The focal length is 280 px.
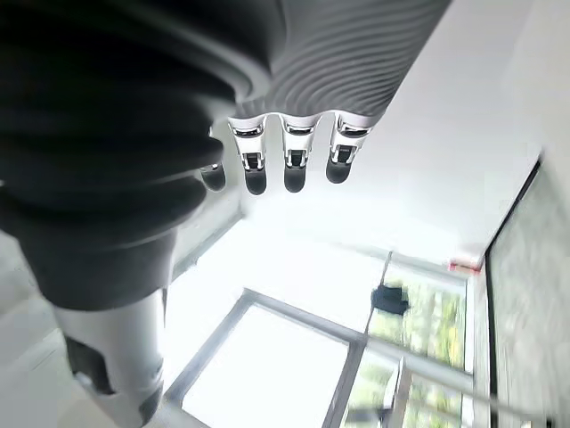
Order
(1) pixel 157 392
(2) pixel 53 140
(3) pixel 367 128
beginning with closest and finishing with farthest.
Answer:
(2) pixel 53 140 < (1) pixel 157 392 < (3) pixel 367 128

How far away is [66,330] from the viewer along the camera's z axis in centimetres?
7.7

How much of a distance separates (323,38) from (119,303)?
75mm

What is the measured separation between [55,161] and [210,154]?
0.107 ft

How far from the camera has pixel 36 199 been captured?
0.053m

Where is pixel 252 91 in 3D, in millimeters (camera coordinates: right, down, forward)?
(-4, -34, 70)

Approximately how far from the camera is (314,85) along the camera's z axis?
0.077 metres

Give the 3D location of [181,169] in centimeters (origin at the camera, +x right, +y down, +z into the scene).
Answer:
(-2.0, -1.3, 6.2)

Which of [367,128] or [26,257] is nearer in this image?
[26,257]

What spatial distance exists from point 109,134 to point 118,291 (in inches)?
1.35

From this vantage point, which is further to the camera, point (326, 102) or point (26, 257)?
point (326, 102)

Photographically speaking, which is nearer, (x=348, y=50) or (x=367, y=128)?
(x=348, y=50)

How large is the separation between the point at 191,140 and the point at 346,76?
45 mm

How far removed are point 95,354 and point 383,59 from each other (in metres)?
0.105

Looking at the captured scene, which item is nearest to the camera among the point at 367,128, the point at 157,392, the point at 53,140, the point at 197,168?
the point at 53,140

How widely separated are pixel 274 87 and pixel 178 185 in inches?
1.48

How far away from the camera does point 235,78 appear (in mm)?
61

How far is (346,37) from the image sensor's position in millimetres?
61

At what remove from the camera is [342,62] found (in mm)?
69

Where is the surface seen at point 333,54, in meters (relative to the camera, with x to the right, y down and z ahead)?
(0.015, -0.041, 0.066)

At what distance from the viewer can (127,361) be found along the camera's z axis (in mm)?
75

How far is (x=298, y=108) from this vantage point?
0.089 metres

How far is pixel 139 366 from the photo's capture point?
78 millimetres
